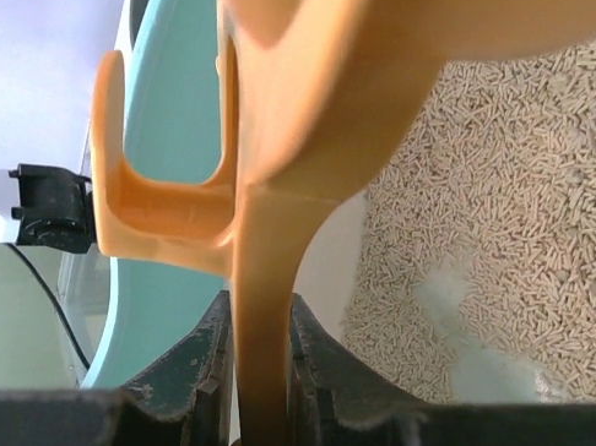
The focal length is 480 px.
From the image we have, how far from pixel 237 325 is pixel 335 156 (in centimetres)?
3.8

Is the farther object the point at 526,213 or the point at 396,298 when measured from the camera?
the point at 396,298

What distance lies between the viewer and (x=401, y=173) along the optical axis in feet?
0.85

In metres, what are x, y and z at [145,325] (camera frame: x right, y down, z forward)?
(-0.065, 0.044, 0.198)

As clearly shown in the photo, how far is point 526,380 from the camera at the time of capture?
0.697 ft

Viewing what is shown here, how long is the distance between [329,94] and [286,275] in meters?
0.04

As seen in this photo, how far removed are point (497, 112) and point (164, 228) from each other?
17.1cm

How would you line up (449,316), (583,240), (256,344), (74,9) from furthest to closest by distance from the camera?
(74,9) → (449,316) → (583,240) → (256,344)

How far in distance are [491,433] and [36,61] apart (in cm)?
81.8

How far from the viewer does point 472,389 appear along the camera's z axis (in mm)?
232

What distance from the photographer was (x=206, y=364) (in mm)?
88

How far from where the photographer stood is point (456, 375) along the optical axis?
0.783 feet

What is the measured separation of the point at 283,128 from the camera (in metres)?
0.07

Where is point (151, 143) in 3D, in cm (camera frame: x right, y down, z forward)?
(-5.6, -3.0, 18.0)

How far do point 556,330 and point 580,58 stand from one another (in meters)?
0.11

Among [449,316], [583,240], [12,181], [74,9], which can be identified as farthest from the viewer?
[74,9]

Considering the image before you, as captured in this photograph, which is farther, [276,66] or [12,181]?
[12,181]

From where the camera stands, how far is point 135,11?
45.6cm

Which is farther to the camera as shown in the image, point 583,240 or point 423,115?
point 423,115

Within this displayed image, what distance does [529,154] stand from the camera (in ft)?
0.69

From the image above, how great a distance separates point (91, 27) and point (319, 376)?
76.7 centimetres

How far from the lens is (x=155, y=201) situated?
0.12m

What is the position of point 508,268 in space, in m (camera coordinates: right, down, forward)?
(0.093, 0.021, 0.218)
